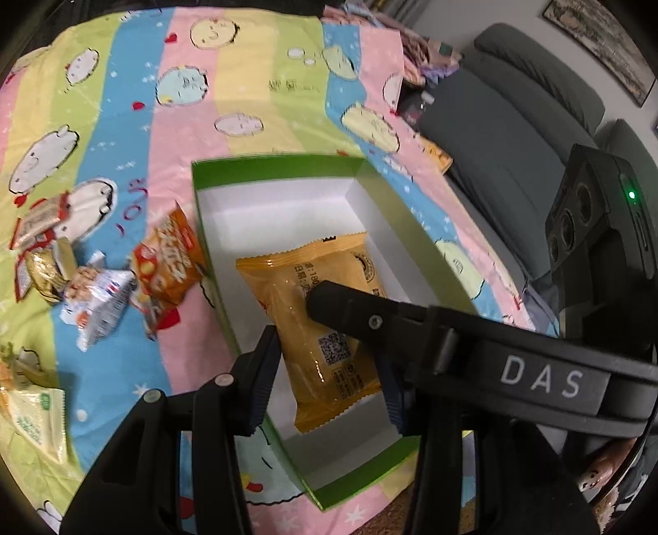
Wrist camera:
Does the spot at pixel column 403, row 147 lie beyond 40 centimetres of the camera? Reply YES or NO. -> YES
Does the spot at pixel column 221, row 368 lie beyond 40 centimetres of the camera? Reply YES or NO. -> NO
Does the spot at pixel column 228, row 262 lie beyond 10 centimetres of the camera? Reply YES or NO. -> YES
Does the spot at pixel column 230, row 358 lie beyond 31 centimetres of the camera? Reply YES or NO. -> NO
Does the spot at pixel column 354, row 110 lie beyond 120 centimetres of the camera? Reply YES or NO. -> NO
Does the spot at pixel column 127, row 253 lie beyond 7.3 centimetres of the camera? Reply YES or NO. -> YES
